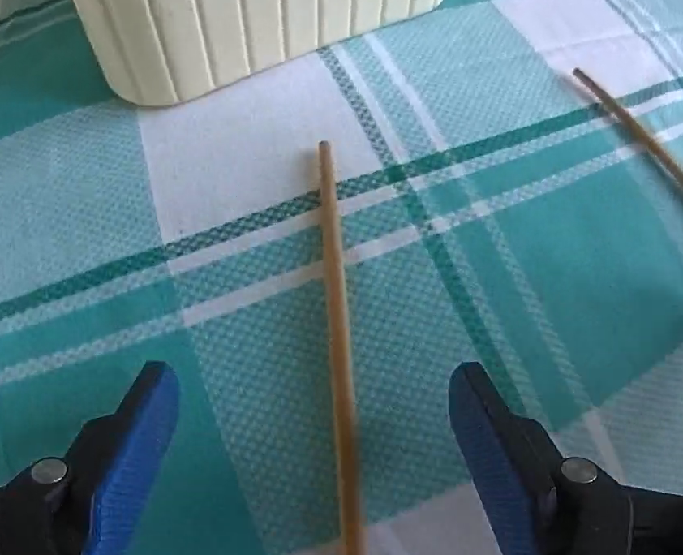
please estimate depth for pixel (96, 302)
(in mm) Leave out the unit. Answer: 140
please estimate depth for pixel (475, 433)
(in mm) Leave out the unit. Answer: 101
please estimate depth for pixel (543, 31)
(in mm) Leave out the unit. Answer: 200
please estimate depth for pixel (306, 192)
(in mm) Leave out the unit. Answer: 159
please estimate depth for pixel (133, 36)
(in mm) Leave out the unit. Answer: 137
